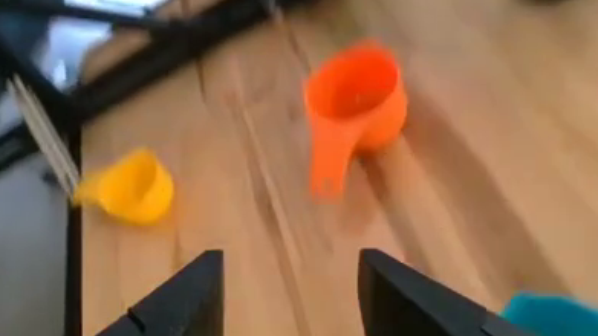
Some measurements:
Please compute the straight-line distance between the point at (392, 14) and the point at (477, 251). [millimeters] 284
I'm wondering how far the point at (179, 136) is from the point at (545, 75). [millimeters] 374
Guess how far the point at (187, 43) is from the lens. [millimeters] 639
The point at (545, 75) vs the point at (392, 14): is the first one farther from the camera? no
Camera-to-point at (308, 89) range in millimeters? 456
